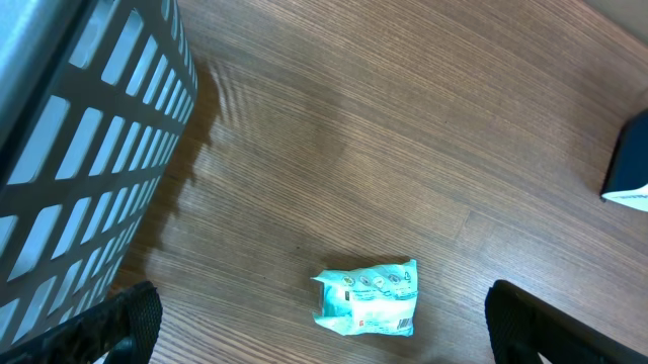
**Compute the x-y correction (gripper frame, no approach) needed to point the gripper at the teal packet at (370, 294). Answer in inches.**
It's 1.7 inches to the right and 6.5 inches down in the gripper's frame.

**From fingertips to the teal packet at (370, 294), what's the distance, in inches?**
Something like 9.4 inches.

